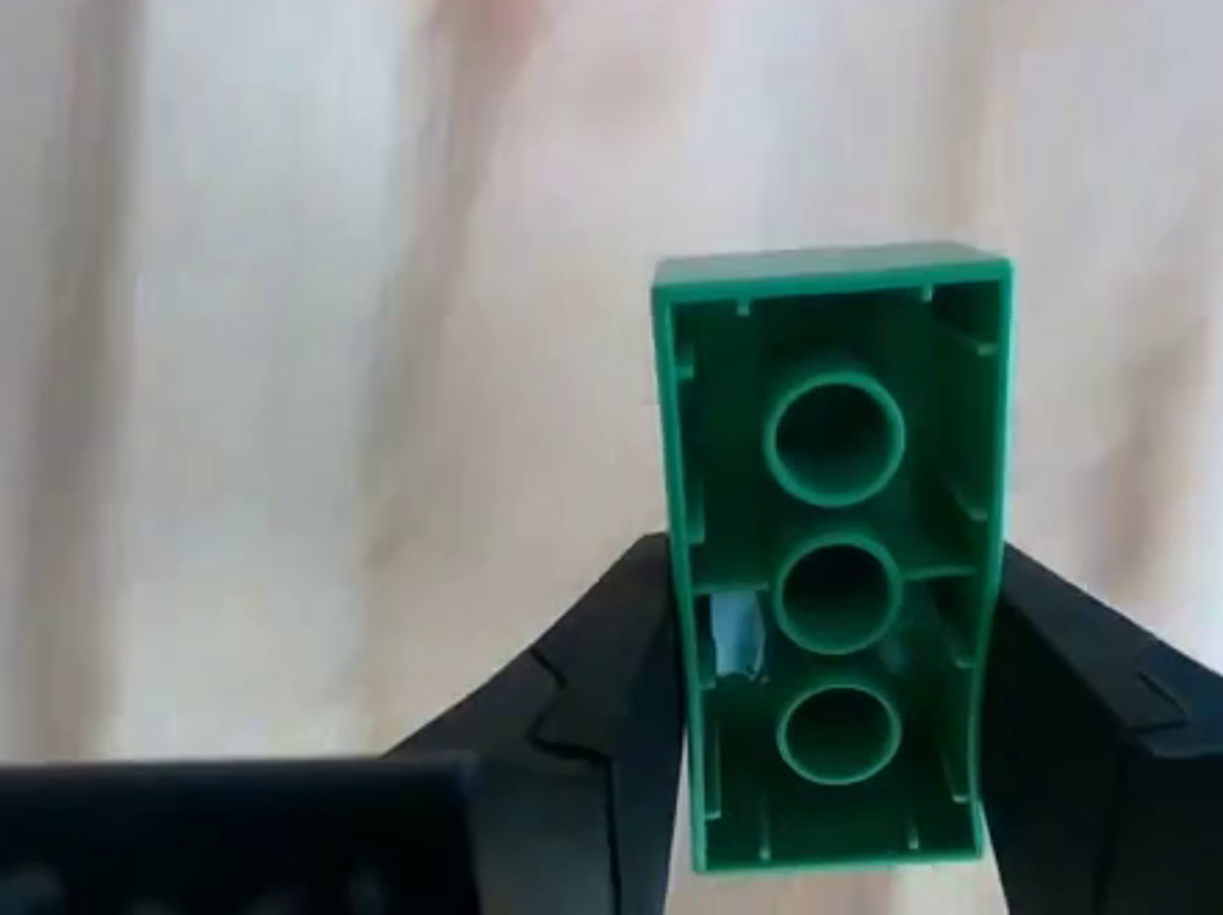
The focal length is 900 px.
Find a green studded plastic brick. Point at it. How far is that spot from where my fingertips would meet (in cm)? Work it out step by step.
Where the fingertips would meet: at (815, 569), depth ~ 10.9 cm
Green studded plastic brick: at (830, 347), depth ~ 8.3 cm
Forward = object depth - fingertip depth = 8.3 - 10.9 = -2.6 cm
Right of the fingertips ~ -0.1 cm
Down from the fingertips ~ -2.5 cm
Distance = sqrt(forward**2 + right**2 + down**2) = sqrt((-2.6)**2 + (-0.1)**2 + (-2.5)**2) = 3.6 cm
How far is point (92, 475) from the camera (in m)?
0.138
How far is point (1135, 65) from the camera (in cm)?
15.3
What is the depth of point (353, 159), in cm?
13.9
